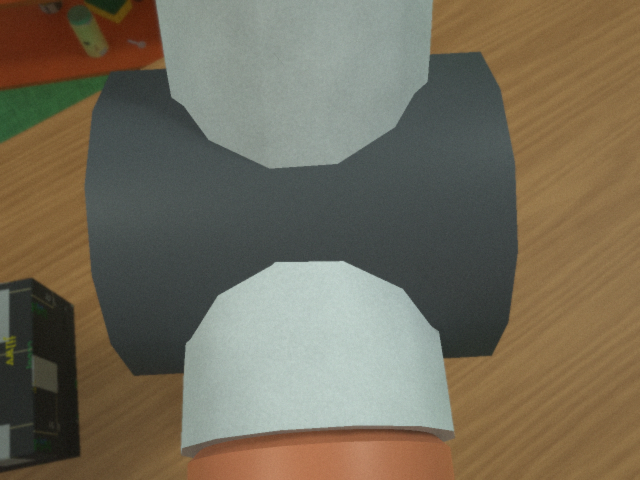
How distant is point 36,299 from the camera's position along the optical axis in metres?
0.414

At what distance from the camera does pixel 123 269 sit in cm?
14.4

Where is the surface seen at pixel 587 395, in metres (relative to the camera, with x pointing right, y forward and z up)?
(0.200, 0.450, -0.116)

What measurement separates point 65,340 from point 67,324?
0.048ft

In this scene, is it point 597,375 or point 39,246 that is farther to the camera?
point 39,246

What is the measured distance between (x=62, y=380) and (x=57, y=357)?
1.7cm

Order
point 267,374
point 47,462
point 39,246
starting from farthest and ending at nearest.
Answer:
point 39,246, point 47,462, point 267,374

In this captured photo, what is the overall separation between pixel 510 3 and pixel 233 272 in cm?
54.2

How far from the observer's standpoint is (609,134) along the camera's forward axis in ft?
1.743

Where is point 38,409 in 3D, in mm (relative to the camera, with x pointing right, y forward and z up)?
(-181, 387, -109)

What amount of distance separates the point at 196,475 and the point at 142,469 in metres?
0.331

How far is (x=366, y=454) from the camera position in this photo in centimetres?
12.9

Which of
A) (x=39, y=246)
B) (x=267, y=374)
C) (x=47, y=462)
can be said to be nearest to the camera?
(x=267, y=374)

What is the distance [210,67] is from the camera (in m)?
0.138

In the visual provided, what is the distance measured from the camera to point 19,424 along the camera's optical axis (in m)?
0.378

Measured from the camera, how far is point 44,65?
5.468 feet

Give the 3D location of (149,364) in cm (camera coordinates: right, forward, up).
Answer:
(-4.7, 16.6, -3.4)

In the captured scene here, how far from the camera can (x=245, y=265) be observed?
145mm

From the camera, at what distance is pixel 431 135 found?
0.147m

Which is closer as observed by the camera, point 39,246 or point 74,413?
point 74,413

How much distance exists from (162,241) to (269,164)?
0.032m

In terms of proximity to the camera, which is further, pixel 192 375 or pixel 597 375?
pixel 597 375

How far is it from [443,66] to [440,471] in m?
0.103
